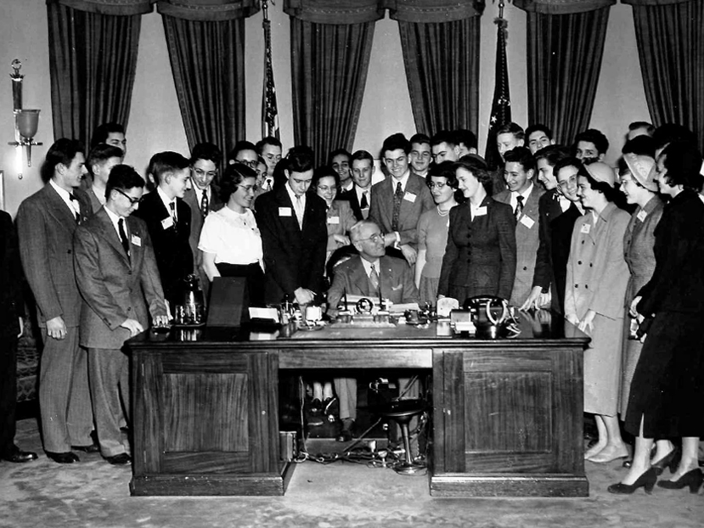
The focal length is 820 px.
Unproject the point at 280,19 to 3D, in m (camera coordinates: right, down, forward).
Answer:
(-0.79, -2.70, 9.08)

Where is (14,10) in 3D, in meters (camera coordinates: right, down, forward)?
(-3.44, -2.59, 8.38)

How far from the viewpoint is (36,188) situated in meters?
8.54

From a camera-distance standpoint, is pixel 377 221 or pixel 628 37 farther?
pixel 628 37

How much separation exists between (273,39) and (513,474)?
6.37 m

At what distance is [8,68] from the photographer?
8.37 meters

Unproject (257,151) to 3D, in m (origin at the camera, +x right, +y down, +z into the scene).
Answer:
(-0.78, -0.94, 6.83)

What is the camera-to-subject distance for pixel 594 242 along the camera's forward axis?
4771 mm

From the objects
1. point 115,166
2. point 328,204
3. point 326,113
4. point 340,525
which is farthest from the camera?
point 326,113

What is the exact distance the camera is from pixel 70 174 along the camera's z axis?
5.08m

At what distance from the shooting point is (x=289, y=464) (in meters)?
4.43

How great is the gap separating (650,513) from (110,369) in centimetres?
306

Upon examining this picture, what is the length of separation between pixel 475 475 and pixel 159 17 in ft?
21.8

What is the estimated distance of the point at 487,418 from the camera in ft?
13.3

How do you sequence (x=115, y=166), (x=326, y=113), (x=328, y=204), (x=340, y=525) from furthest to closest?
(x=326, y=113), (x=328, y=204), (x=115, y=166), (x=340, y=525)

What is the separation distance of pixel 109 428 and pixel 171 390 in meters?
0.96

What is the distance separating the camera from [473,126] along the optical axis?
876 centimetres

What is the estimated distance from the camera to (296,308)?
481cm

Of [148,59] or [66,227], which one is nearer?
[66,227]

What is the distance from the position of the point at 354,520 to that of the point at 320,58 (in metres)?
6.05

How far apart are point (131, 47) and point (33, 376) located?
3.96 meters

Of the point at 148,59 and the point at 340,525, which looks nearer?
the point at 340,525

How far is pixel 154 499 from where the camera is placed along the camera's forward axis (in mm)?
4173
